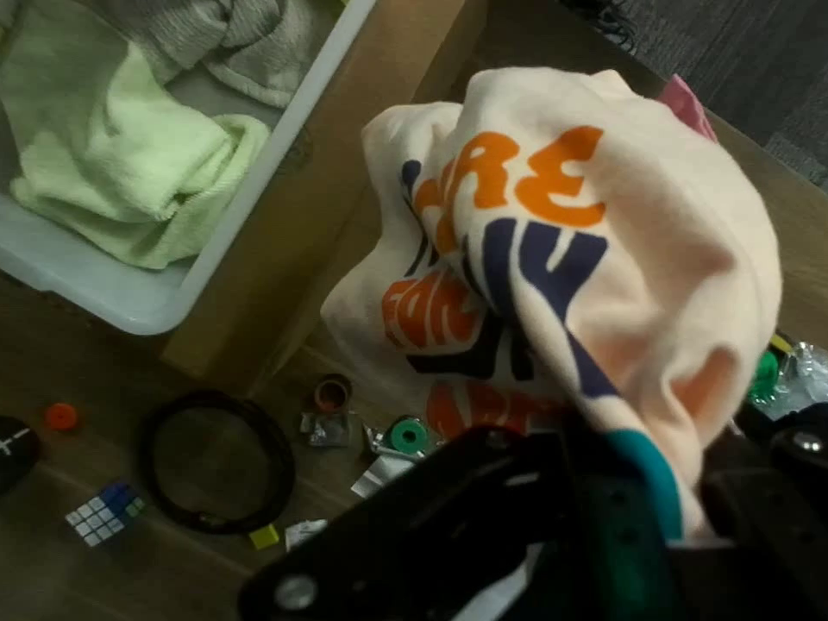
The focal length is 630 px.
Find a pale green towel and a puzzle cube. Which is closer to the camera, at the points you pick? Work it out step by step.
Pale green towel: pixel (131, 164), depth ~ 48.5 cm
Puzzle cube: pixel (105, 514), depth ~ 84.8 cm
Comparison: 48.5 < 84.8
Closer to the camera: pale green towel
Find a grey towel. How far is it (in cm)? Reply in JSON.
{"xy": [268, 52], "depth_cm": 51.1}
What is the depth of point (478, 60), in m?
0.79
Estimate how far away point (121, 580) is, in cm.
91.4
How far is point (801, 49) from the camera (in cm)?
150.2
